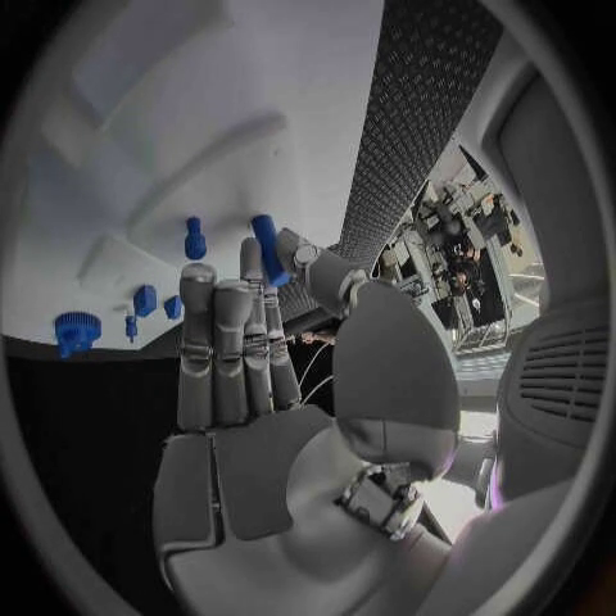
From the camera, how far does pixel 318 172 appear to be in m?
0.111

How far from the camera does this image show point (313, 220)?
162mm

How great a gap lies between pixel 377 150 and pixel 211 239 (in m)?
0.144

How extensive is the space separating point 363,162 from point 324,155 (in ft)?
0.144

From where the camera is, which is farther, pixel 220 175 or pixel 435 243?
pixel 435 243

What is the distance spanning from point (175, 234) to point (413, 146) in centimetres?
20.3

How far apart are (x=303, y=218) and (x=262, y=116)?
0.092 meters

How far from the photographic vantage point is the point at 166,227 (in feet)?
0.285

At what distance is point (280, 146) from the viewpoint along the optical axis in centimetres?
8.2

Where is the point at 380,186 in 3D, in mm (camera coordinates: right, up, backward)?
(81, 101, -153)

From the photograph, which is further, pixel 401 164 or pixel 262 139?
pixel 401 164

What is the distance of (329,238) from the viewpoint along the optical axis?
0.684ft

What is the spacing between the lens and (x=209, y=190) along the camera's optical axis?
84mm

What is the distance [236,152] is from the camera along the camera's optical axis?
73 mm

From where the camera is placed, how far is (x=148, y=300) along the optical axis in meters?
0.110

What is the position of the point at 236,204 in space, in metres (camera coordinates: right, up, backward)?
(-0.045, 0.056, -0.105)

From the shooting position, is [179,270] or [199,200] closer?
[199,200]
